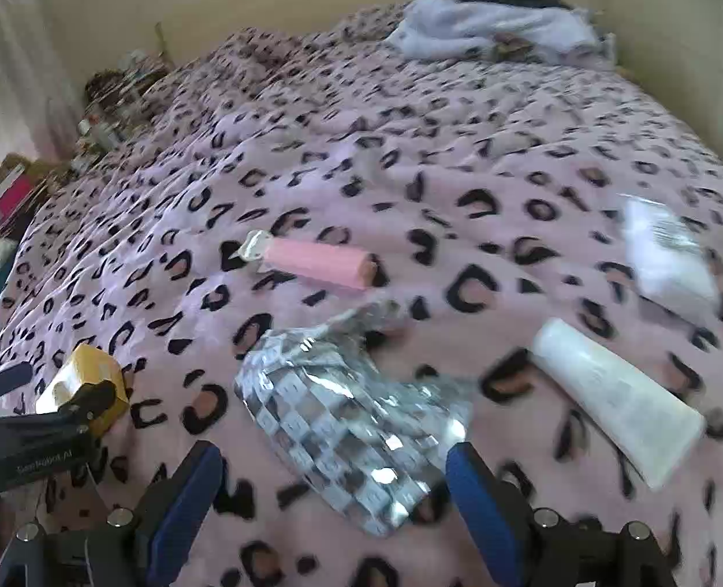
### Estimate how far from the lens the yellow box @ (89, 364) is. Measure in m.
About 0.198 m from the camera.

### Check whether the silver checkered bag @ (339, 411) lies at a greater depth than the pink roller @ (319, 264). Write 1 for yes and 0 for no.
0

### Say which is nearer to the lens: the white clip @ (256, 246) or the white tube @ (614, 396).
Looks like the white tube.

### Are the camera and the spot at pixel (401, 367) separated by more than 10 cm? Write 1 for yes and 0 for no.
1

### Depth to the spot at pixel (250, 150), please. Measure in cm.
About 40.6 cm from the camera.

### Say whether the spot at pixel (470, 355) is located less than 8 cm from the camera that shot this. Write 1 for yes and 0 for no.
0

